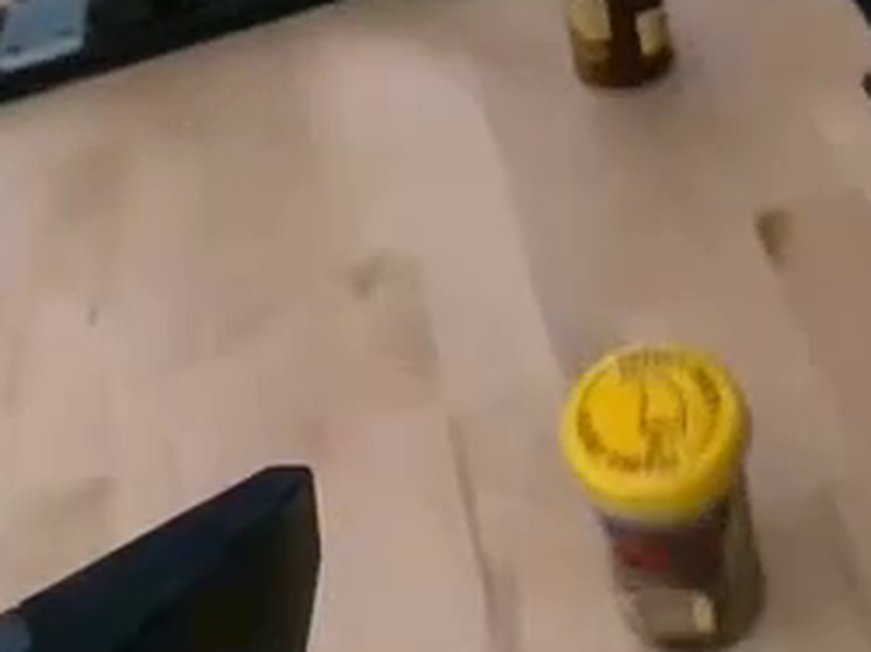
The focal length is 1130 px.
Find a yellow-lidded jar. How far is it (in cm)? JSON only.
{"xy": [656, 423], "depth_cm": 29.1}
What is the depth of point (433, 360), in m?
0.461
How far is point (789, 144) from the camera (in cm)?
49.8
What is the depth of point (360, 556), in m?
0.411
